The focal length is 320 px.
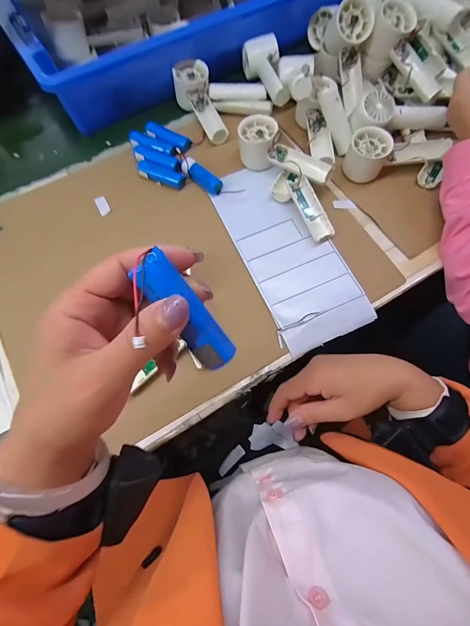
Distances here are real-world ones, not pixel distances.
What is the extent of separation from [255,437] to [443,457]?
23.0 centimetres

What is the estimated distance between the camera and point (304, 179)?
1.491ft

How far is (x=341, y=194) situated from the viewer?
0.490 metres

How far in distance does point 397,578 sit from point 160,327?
20.7 cm

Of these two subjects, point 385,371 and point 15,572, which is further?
point 385,371

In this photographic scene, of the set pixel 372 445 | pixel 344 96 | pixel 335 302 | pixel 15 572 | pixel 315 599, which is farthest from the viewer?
pixel 344 96

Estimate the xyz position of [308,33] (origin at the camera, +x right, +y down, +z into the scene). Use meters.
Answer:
(0.137, -0.521, 0.593)

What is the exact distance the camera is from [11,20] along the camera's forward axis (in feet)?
1.577

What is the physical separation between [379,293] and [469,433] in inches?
8.80

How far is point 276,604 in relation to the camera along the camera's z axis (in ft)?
0.625

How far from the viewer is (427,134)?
0.522 metres

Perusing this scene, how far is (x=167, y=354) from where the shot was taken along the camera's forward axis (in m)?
0.191

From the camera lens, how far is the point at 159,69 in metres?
0.527

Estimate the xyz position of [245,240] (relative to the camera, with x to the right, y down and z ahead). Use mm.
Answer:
(15, -104, 459)

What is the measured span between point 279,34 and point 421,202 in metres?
0.437

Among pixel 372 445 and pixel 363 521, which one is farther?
pixel 372 445

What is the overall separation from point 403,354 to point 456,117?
16.02 inches

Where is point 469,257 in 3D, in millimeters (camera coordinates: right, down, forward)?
(289, -68, 394)

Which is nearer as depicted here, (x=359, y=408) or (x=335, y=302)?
(x=359, y=408)

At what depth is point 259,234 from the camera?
0.463m

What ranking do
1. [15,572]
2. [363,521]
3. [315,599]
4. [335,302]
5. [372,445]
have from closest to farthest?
1. [15,572]
2. [315,599]
3. [363,521]
4. [372,445]
5. [335,302]

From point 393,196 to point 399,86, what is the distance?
0.193m

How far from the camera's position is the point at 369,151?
45.6 cm
